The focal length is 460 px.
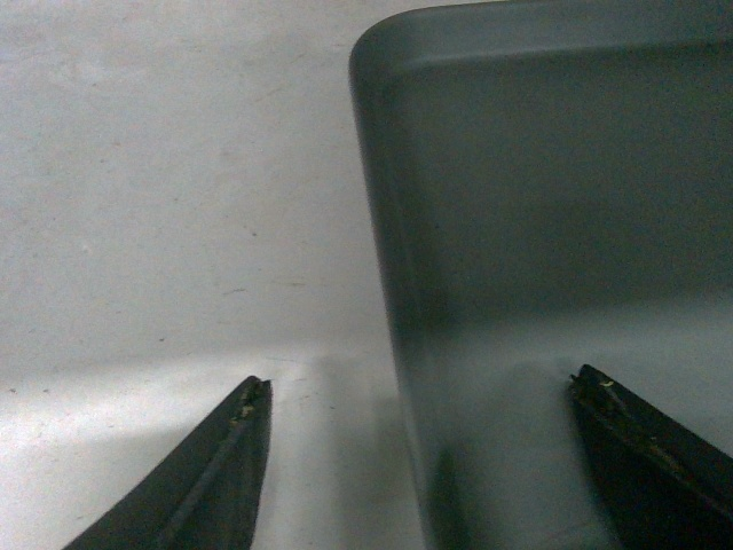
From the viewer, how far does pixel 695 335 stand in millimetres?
113

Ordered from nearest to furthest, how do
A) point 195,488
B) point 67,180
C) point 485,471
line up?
point 195,488 → point 485,471 → point 67,180

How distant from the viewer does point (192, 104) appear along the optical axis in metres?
0.173

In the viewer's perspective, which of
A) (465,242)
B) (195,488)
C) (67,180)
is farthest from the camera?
(67,180)

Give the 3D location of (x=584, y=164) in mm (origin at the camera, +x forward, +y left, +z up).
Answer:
(148, -67, 39)

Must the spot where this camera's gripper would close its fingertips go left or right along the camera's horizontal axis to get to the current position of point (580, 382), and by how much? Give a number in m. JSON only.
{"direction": "right", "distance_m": 0.037}

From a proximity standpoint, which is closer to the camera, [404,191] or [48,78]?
[404,191]

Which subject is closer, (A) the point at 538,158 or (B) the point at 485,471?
(B) the point at 485,471

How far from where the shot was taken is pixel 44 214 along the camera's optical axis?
14.7cm

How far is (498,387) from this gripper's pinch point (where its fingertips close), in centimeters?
1.9

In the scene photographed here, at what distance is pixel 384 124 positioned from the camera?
0.510ft

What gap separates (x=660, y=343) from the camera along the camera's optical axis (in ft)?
0.364

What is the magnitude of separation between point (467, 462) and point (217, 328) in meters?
0.072

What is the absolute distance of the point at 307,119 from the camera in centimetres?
16.8

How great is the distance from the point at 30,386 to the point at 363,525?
0.296 ft

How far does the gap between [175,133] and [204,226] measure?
0.049 m

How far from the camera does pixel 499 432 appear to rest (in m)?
0.098

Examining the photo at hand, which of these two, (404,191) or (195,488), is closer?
(195,488)

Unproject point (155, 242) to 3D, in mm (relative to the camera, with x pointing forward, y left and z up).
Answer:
(138, 66, 13)

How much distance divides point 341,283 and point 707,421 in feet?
0.304

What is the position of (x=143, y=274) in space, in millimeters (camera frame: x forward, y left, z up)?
(132, 66, 3)

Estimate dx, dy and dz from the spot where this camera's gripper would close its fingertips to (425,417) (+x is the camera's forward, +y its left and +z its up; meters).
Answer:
(0.002, -0.002, -0.007)

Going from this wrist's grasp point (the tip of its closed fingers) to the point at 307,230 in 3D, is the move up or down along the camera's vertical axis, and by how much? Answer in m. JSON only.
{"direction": "up", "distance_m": 0.039}

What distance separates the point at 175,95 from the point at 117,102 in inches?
0.88

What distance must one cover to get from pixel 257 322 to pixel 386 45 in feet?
0.343

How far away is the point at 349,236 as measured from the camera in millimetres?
137

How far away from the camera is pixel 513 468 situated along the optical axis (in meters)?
0.095
